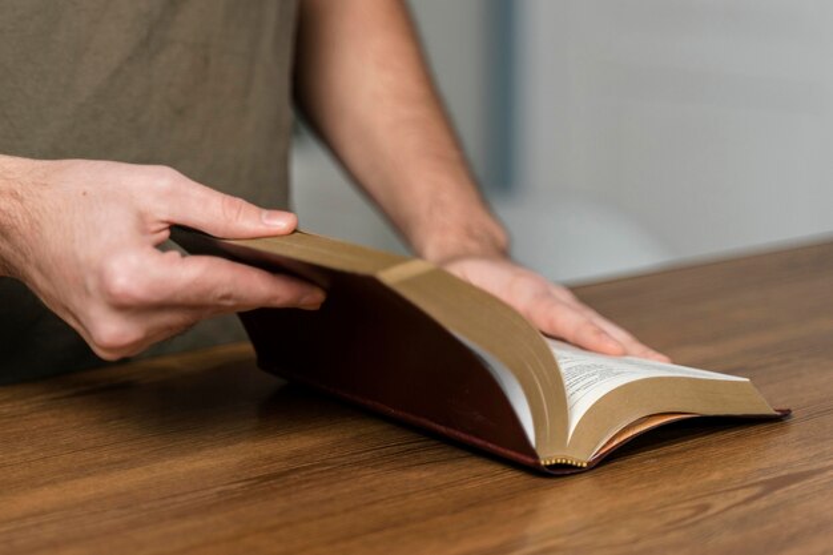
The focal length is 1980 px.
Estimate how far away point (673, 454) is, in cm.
93.1
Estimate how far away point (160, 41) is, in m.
1.283
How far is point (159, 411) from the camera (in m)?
1.015
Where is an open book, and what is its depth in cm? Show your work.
Pixel: (461, 357)
Opposite edges: (173, 234), (775, 415)
Size in the image = sqrt((775 - 173)^2 + (415 - 234)^2) = 629 px
Physical size: about 29.0 cm
Depth = focal length * physical size / size in the image = 1980 * 29.0 / 629 = 91.3 cm
